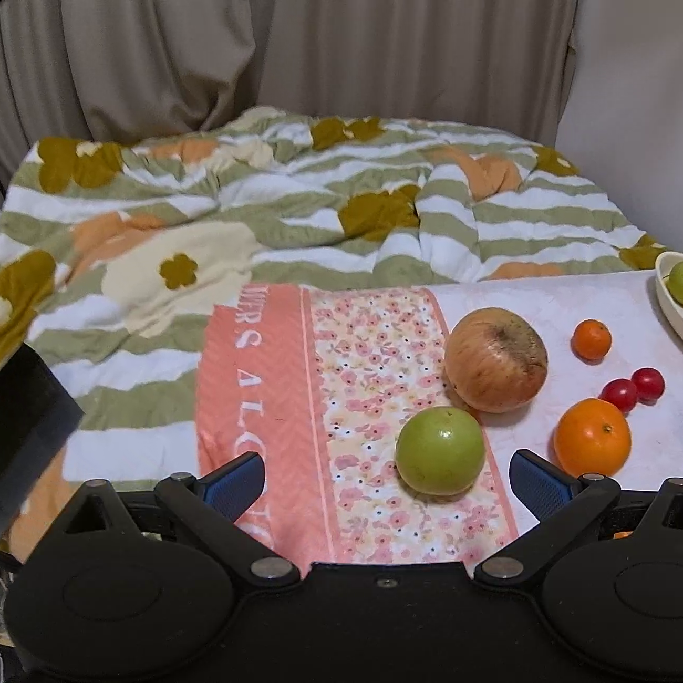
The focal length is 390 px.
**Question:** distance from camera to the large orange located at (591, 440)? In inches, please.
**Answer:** ~8.9 inches

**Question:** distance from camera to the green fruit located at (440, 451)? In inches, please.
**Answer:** ~8.3 inches

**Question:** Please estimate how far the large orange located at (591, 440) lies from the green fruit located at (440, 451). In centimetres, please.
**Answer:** ~10.4 centimetres

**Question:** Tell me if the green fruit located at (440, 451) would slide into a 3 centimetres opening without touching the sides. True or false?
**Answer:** false

